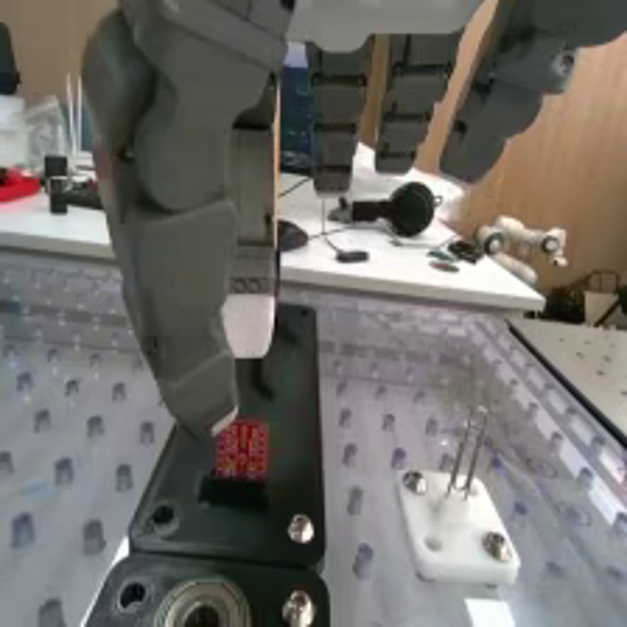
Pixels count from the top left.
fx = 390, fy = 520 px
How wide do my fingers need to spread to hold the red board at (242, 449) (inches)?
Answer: 0.7 inches
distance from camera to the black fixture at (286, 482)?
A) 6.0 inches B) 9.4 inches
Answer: A
